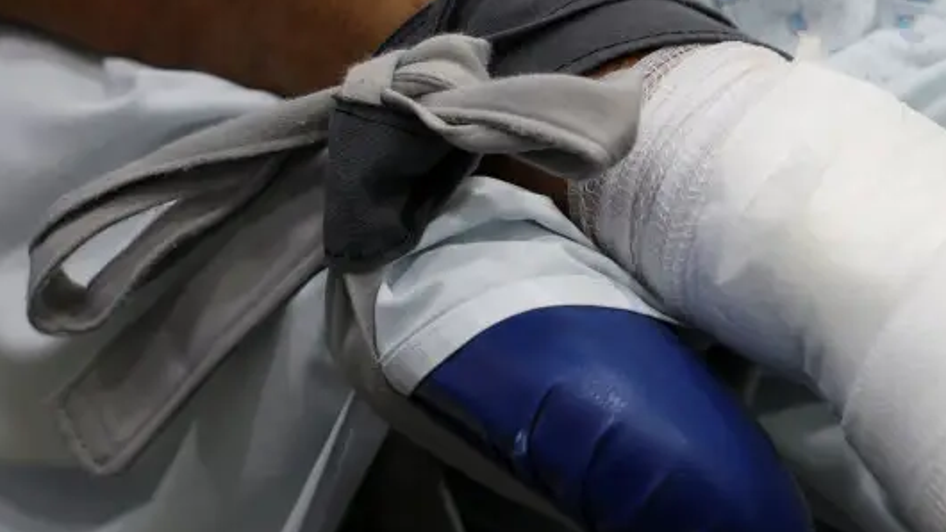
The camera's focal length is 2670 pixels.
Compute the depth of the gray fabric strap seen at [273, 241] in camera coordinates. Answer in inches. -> 31.0
